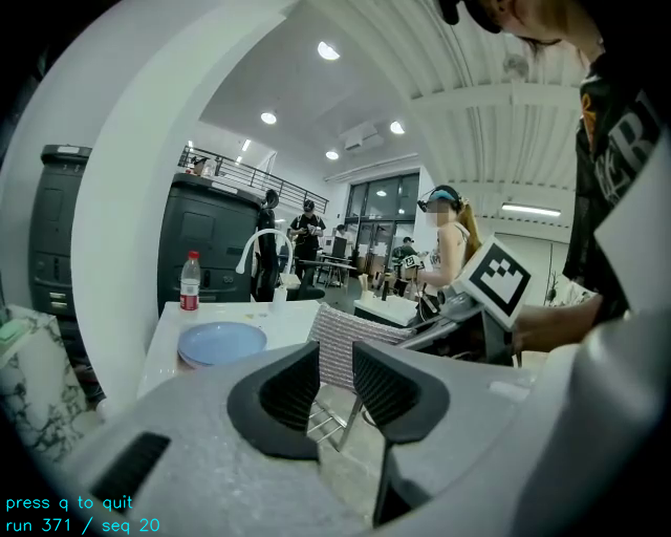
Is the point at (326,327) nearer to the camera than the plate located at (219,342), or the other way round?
I'd say the point at (326,327).
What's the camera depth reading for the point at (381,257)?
That's 244.8 inches.
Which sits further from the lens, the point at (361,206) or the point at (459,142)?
I think the point at (361,206).
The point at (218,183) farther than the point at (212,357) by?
Something like 10.7 inches.
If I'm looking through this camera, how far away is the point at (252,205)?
About 32.2 inches from the camera.
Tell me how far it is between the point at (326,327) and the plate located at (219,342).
I get 17.2 inches.
